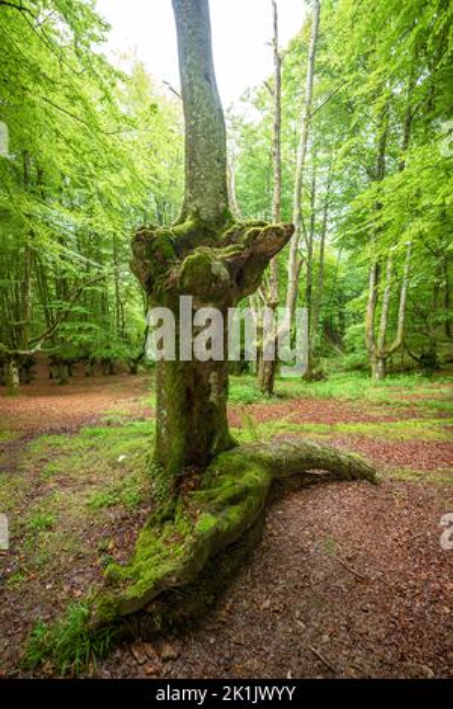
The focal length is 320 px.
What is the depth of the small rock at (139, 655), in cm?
209.4
